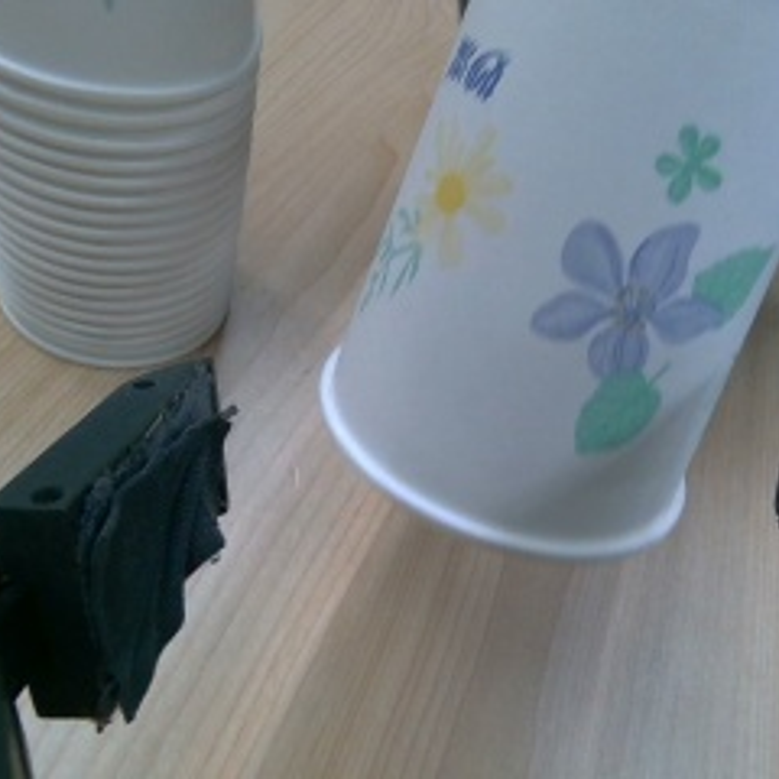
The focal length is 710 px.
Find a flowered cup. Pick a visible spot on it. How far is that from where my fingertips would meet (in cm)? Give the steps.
Where the fingertips would meet: at (494, 401), depth: about 11.2 cm
Flowered cup: at (631, 128), depth: about 8.9 cm
Forward = object depth - fingertip depth = 8.9 - 11.2 = -2.3 cm
Right of the fingertips: about 1.5 cm
Down from the fingertips: about -3.5 cm
Total distance = sqrt(forward^2 + right^2 + down^2) = sqrt((-2.3)^2 + 1.5^2 + (-3.5)^2) = 4.4 cm
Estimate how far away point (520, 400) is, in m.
0.10
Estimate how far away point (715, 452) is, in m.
0.27
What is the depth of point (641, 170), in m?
0.09
